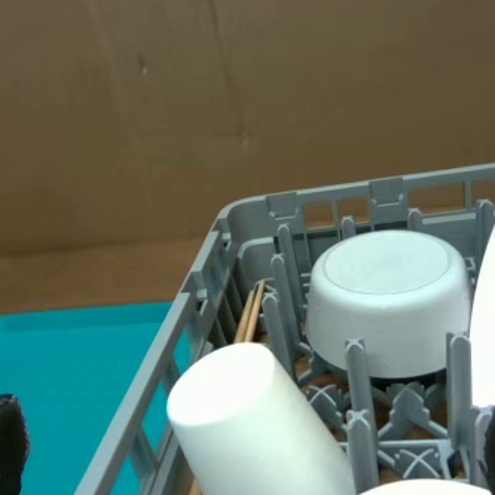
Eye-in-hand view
- fingertips → the grey dish rack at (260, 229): 375 millimetres
